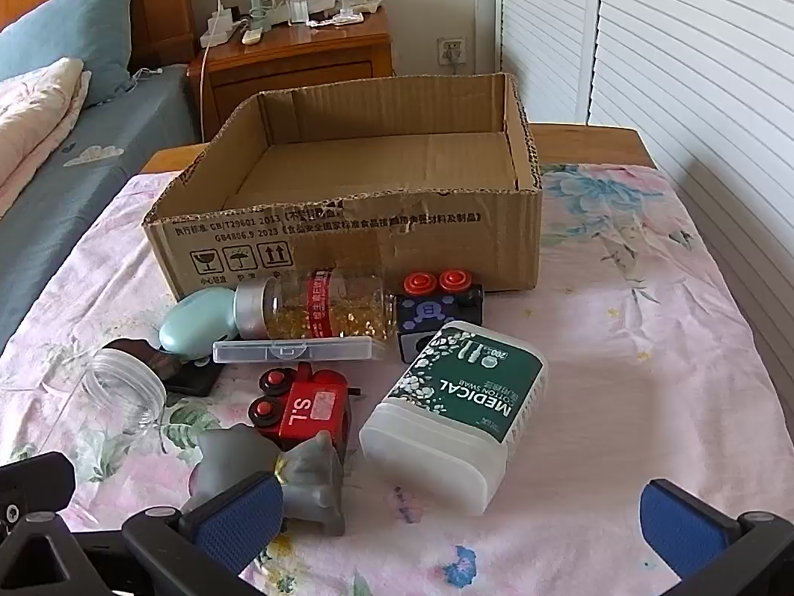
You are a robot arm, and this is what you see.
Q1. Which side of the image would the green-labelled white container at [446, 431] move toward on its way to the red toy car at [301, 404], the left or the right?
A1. left

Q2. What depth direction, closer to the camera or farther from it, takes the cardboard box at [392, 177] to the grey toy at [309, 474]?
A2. closer

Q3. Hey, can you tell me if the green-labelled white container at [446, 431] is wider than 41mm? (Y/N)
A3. Y

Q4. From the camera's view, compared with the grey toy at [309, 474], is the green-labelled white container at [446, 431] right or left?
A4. right

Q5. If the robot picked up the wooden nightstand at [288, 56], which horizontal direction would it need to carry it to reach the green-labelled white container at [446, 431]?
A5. right

